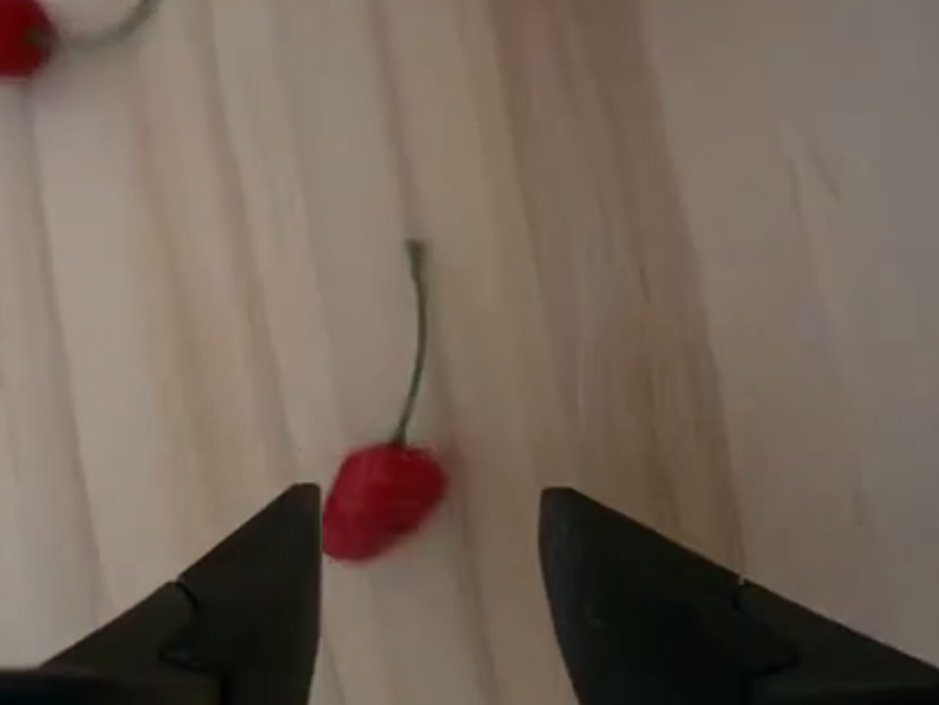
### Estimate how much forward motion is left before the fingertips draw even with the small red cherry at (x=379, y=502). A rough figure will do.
3 cm

